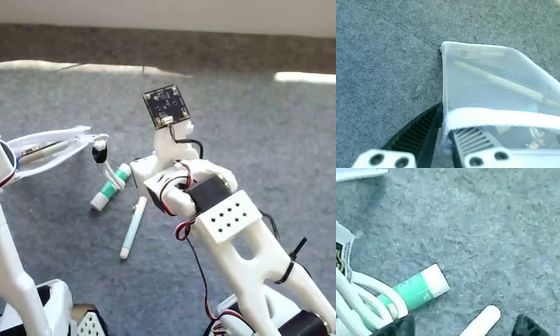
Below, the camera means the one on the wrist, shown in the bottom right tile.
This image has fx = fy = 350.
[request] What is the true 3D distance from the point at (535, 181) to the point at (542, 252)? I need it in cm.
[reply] 5.5 cm
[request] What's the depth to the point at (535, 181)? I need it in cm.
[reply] 26.2 cm
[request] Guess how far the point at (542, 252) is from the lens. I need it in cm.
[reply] 24.4 cm
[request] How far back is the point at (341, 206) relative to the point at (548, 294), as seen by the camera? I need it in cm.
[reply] 3.7 cm
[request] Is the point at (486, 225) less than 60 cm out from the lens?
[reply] yep
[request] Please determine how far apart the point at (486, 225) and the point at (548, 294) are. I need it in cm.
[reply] 6.4 cm
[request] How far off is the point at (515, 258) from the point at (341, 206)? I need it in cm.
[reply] 13.6 cm
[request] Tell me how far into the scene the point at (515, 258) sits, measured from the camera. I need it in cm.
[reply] 24.4 cm
